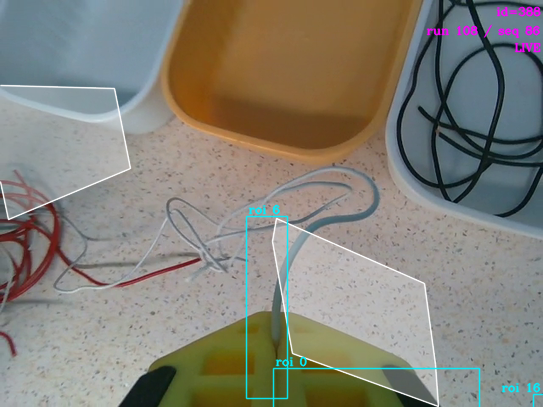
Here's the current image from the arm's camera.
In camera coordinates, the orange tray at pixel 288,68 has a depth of 11.4 inches.
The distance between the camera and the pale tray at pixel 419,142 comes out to 10.3 inches.
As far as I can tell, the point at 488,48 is 10.3 inches from the camera.
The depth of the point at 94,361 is 11.2 inches.
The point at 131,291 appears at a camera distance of 11.4 inches.
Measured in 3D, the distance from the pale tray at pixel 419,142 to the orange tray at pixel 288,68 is 5.0 inches.
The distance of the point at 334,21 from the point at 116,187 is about 9.7 inches.
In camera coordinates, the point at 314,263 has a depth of 10.4 inches.
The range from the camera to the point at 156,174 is 11.8 inches.
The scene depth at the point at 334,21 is 11.4 inches.
